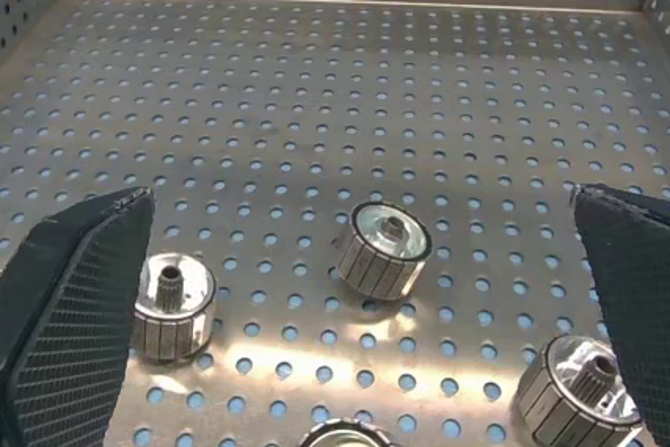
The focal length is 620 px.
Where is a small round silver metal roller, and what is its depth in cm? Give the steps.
Position in the image: (176, 301)
Endpoints: (170, 359), (178, 254)
Size in pixels = √((178 - 170)² + (359 - 254)²) = 105 px
Physical size ≈ 3.9 cm
Distance from the camera = focal length × physical size / size in pixels = 620 × 3.9 / 105 = 23.0 cm
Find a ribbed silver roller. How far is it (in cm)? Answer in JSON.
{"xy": [576, 410], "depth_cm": 19.4}
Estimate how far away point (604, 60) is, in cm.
37.2
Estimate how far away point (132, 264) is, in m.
0.09
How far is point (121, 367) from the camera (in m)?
0.09
